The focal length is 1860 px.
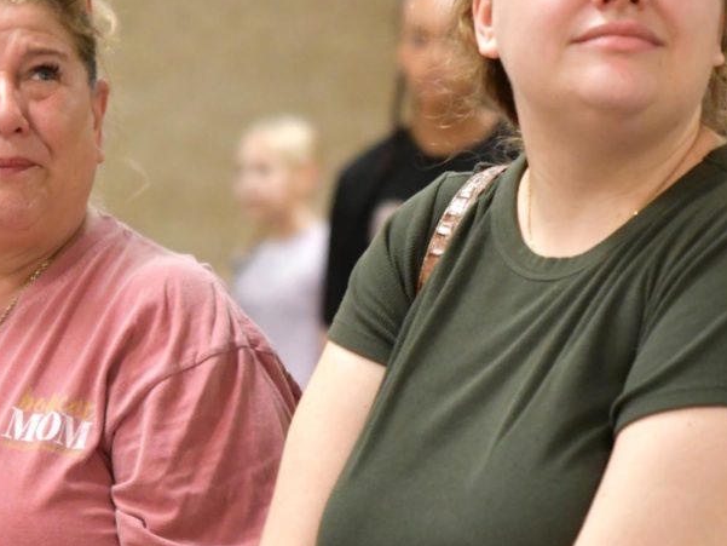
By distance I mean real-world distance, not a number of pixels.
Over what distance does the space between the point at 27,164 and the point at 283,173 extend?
343 centimetres

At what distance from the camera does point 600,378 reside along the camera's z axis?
157 centimetres

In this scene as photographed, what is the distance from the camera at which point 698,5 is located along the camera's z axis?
164cm

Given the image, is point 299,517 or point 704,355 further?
point 299,517

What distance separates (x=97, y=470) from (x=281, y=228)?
3.51 metres

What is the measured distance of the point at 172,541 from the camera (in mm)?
1893

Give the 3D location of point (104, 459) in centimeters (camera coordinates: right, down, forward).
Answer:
(-27, 19, 194)

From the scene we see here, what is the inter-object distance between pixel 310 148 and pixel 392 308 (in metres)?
3.82

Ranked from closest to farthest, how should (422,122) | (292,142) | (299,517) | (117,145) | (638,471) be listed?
(638,471) → (299,517) → (117,145) → (422,122) → (292,142)

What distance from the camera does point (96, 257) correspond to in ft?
6.85

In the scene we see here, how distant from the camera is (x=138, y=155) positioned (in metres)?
6.91

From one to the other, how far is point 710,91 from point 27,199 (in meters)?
0.75

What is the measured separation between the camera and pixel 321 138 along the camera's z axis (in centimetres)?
665

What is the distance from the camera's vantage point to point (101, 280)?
206 centimetres

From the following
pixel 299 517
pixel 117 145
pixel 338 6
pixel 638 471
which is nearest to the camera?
pixel 638 471

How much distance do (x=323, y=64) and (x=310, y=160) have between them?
1145mm

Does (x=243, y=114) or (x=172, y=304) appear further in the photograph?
(x=243, y=114)

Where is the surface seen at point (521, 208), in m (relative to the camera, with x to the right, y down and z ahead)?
(0.15, -0.06, 1.77)

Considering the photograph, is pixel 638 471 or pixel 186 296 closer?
pixel 638 471

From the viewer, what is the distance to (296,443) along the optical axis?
5.91 feet

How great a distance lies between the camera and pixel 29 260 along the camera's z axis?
6.91ft

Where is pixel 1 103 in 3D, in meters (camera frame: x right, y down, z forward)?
(-0.40, -0.19, 2.03)

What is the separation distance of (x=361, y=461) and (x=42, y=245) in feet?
1.86
